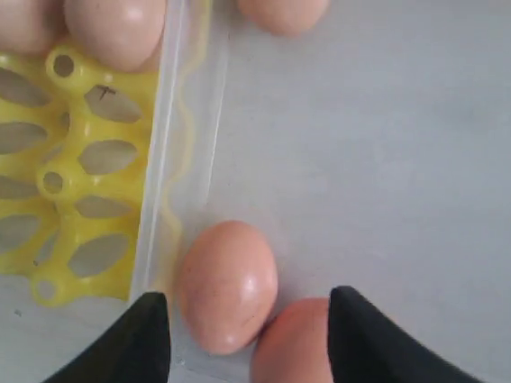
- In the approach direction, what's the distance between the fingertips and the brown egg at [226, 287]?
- Still 54 millimetres.
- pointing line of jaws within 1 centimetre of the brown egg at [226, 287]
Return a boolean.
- False
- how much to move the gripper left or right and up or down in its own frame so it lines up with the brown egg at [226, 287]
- Go 7 millimetres to the left and 23 millimetres down.
